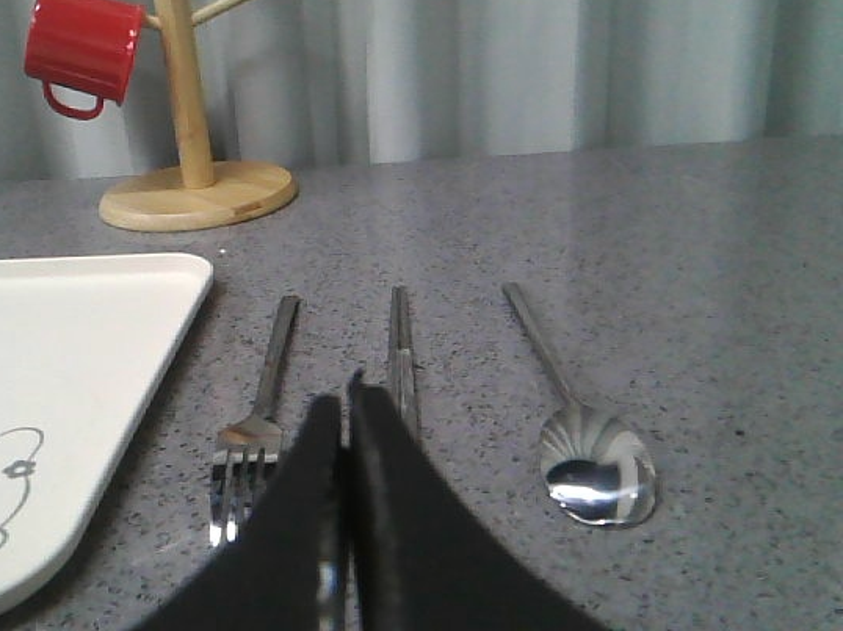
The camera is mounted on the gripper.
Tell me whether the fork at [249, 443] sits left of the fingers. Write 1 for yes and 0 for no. 1
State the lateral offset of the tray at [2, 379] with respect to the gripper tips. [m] 0.156 m to the left
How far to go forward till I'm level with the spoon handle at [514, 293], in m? 0.270 m
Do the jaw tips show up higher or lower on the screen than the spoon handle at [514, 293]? lower
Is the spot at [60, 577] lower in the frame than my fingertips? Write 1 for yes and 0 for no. 1
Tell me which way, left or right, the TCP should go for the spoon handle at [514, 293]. right
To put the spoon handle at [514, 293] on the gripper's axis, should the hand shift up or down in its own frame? down
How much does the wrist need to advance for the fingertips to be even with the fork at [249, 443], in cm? 13.1 cm
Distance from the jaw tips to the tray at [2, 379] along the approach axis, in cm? 20.9 cm
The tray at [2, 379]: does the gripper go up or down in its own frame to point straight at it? down
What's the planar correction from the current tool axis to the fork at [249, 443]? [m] 0.034 m to the left; 0.093 m down
